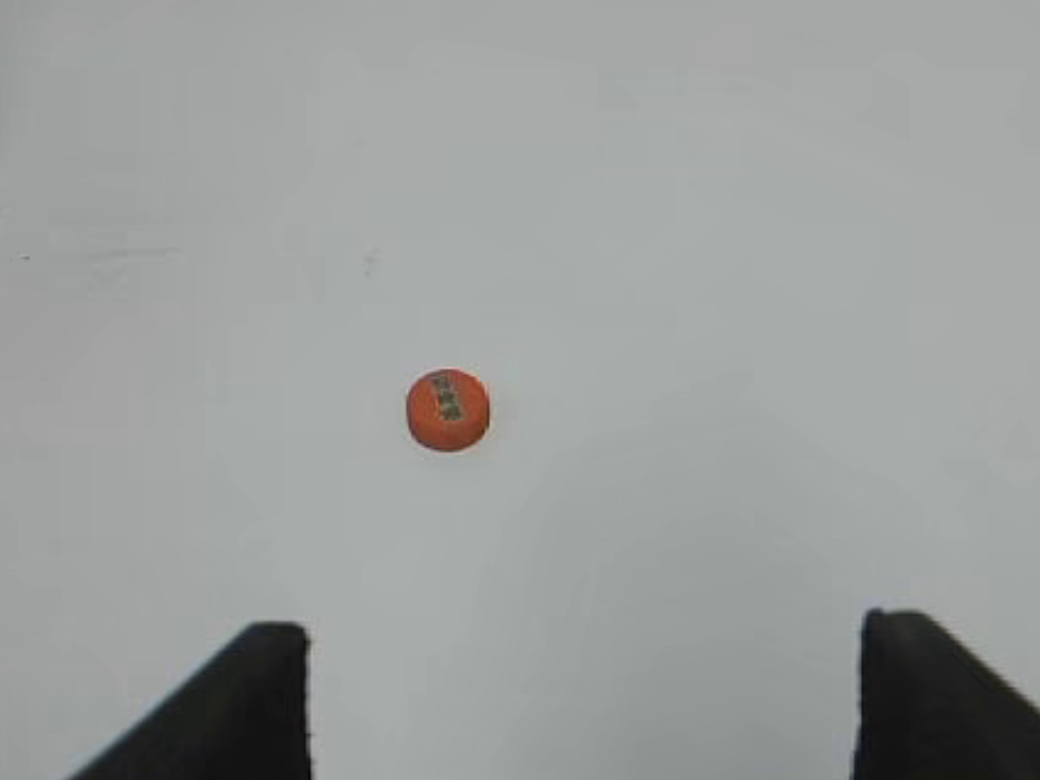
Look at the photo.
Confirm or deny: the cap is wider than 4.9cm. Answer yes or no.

no

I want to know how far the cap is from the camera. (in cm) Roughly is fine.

42cm

